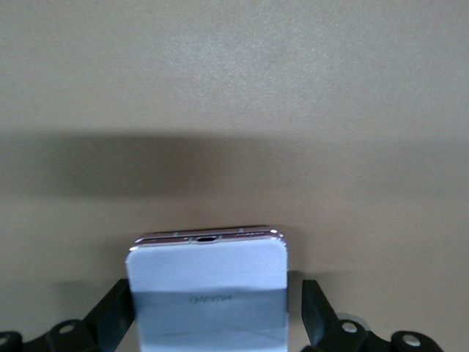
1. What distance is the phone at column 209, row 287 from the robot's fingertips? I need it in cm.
3.3 centimetres.
